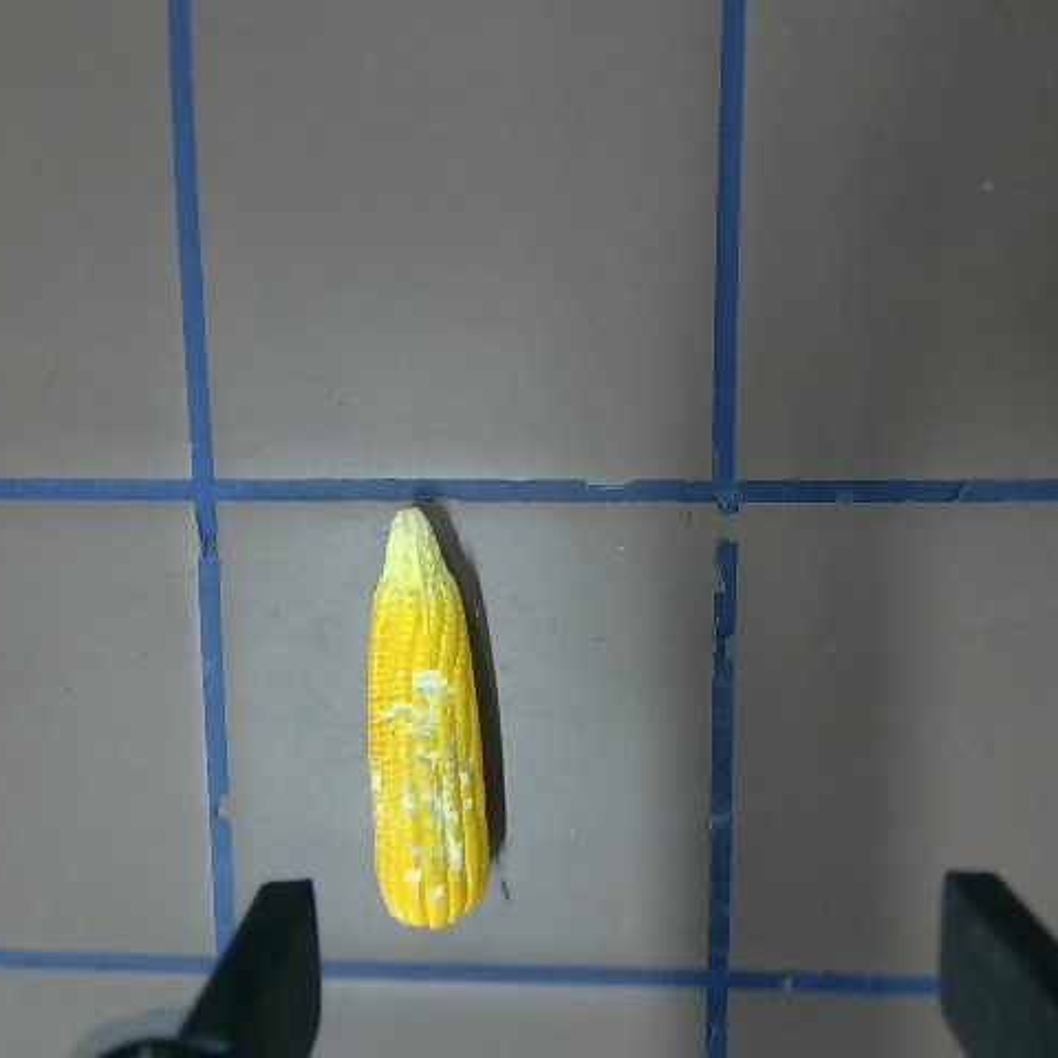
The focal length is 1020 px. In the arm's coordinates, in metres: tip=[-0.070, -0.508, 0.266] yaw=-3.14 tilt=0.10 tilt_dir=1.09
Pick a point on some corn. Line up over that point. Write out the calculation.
Corn: pixel (426, 728)
Spot straight below the gripper: (602, 541)
Offset right in the image: about -0.071 m
Offset up in the image: about -0.070 m
Image right, in the arm's axes = (cos(yaw), sin(yaw)) = (cos(-3.14), sin(-3.14)) = (-1.000, -0.002)
Image up, in the arm's axes = (-sin(yaw), cos(yaw)) = (0.002, -1.000)
Move = offset right * image right + offset up * image up = -0.071 * (-1.000, -0.002) + (-0.070) * (0.002, -1.000) = (0.071, 0.070) m
Goal = tip + move = (-0.070, -0.508) + (0.071, 0.070) = (0.001, -0.438) m
Distance to move = sqrt(0.071^2 + 0.070^2) = 0.100 m
Already lined up (within 0.02 m)? 0.100 >= 0.02, so no
